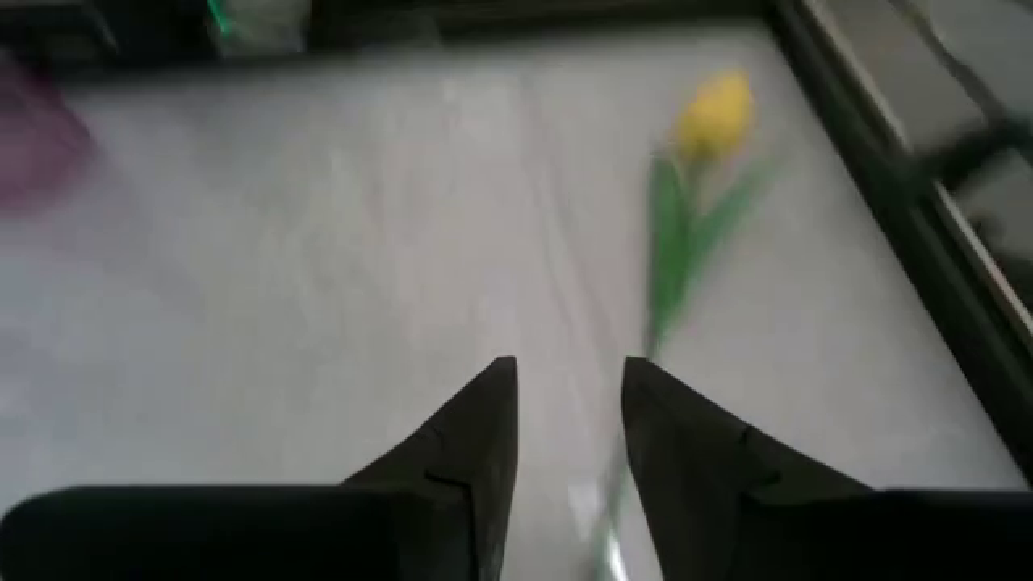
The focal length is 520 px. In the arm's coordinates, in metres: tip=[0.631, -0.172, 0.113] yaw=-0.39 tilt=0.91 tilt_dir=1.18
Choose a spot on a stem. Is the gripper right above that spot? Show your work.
Stem: pixel (667, 291)
Spot straight below the gripper: (551, 478)
Error right in the picture: about 0.052 m
Error up in the picture: about 0.076 m
Picture right, in the arm's axes = (cos(yaw), sin(yaw)) = (cos(-0.39), sin(-0.39)) = (0.925, -0.380)
Picture up, in the arm's axes = (-sin(yaw), cos(yaw)) = (0.380, 0.925)
Move = error right * picture right + error up * picture up = 0.052 * (0.925, -0.380) + 0.076 * (0.380, 0.925) = (0.077, 0.051) m
Target = tip + move = (0.631, -0.172) + (0.077, 0.051) = (0.708, -0.121) m
Length of the move = sqrt(0.077^2 + 0.051^2) = 0.092 m
Lined up (within 0.02 m)? 0.092 >= 0.02, so no
